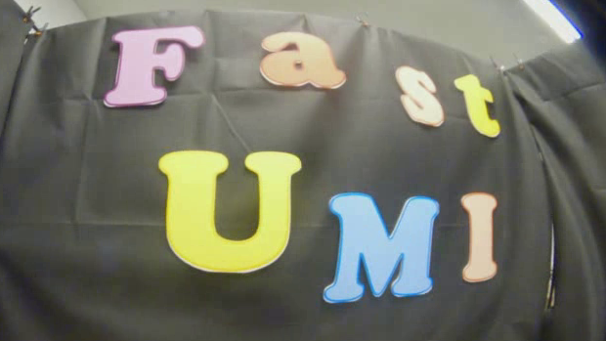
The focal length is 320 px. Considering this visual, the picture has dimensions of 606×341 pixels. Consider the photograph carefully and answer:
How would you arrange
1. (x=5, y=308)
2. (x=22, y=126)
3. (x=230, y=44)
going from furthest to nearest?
(x=230, y=44) → (x=22, y=126) → (x=5, y=308)

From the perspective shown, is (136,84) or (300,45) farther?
(300,45)

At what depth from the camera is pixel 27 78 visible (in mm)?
658

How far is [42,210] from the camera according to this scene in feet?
1.894

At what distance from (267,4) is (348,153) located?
1874 millimetres

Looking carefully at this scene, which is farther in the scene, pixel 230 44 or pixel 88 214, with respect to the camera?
pixel 230 44

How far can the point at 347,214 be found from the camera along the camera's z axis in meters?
0.806

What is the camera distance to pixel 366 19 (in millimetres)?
978

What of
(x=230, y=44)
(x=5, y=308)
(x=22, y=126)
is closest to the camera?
(x=5, y=308)

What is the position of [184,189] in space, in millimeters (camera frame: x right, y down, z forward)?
(-285, 48, 715)

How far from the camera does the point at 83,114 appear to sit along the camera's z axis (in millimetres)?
700

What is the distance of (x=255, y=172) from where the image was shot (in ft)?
2.551

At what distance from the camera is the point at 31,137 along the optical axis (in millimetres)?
617

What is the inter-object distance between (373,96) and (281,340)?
0.813 meters

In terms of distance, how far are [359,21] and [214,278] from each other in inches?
41.91

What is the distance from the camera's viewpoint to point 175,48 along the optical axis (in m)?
0.832

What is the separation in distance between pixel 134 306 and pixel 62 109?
0.664 metres

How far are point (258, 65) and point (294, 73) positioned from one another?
10.6 centimetres

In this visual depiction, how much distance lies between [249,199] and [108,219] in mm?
357

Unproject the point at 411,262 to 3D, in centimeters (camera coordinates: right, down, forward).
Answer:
(33.0, 26.5, 82.9)

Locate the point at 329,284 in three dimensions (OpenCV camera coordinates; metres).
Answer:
(0.084, 0.315, 0.747)

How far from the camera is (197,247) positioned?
2.236ft

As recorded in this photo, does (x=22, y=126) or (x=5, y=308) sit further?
(x=22, y=126)
